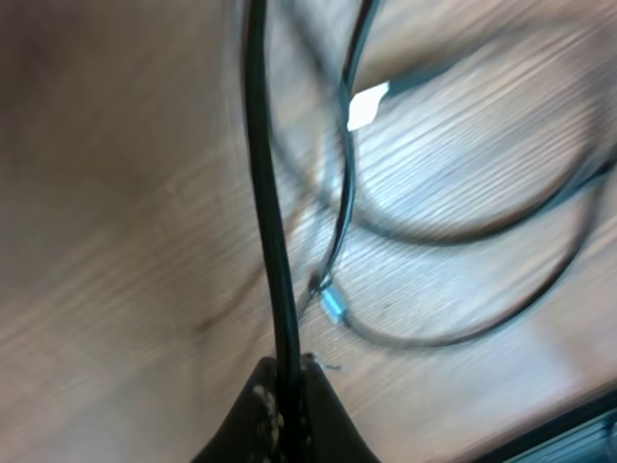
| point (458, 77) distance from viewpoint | 16 cm. |
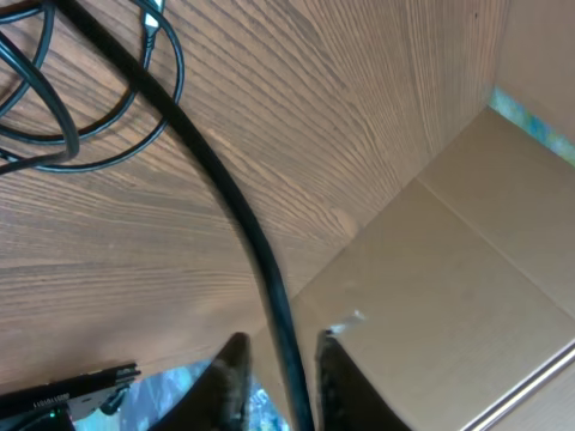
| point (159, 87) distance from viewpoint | 26 cm. |
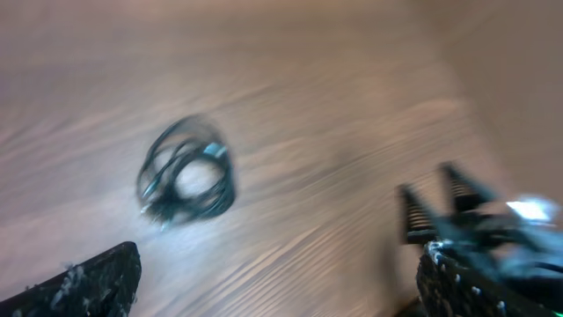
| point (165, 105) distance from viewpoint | 46 cm. |
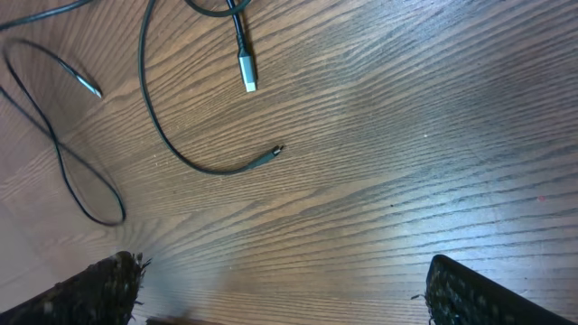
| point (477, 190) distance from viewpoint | 19 cm. |
